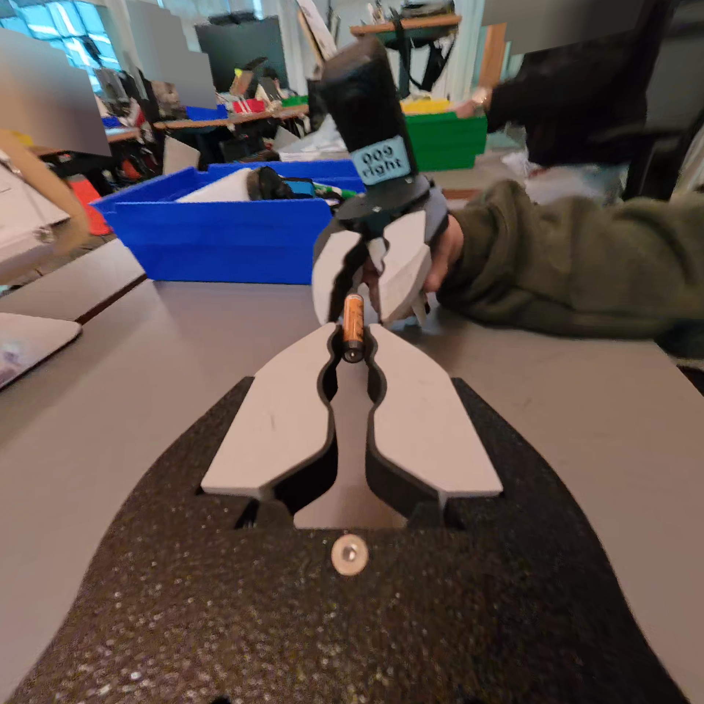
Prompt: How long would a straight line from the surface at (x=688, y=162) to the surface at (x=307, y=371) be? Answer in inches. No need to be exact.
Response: 175 inches

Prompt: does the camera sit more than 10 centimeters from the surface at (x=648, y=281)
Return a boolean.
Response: true

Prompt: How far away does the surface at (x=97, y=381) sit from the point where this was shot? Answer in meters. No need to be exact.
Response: 0.27 meters

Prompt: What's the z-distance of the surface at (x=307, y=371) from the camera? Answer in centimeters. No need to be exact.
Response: 10 centimeters

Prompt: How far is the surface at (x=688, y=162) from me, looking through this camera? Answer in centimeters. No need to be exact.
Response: 273 centimeters

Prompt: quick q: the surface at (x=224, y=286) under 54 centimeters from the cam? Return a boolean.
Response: true

